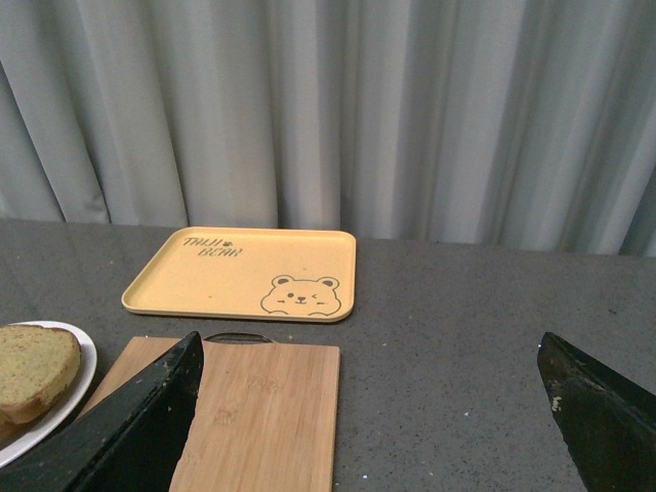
Relative to the end effector, the cutting board at pixel x=262, y=425 falls on the left.
Measured left/right from the fingertips, the plate at pixel x=24, y=441 sits 27.3 cm to the left.
According to the wrist camera, the cutting board at pixel x=262, y=425 sits relative to the claw's center line at 24.8 cm down.
The plate at pixel x=24, y=441 lies ahead of the gripper tips, along the gripper axis, by 14.5 cm.
